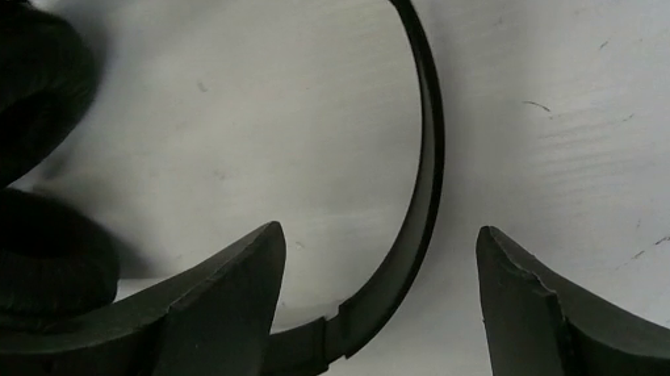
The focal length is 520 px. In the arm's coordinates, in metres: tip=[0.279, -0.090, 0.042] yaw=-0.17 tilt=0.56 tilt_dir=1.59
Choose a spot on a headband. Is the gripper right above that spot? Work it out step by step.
Headband: pixel (424, 95)
Going straight down, the gripper lands at: (394, 198)
Gap right in the image ≈ 0.010 m
Gap up in the image ≈ 0.037 m
Image right, in the arm's axes = (cos(yaw), sin(yaw)) = (cos(-0.17), sin(-0.17)) = (0.986, -0.169)
Image up, in the arm's axes = (-sin(yaw), cos(yaw)) = (0.169, 0.986)
Move = gap right × image right + gap up × image up = 0.010 × (0.986, -0.169) + 0.037 × (0.169, 0.986) = (0.016, 0.035) m
New position = tip + move = (0.279, -0.090) + (0.016, 0.035) = (0.295, -0.055) m
Length of the move = √(0.016² + 0.035²) = 0.038 m
Lined up (within 0.02 m)? 0.038 ≥ 0.02, so no
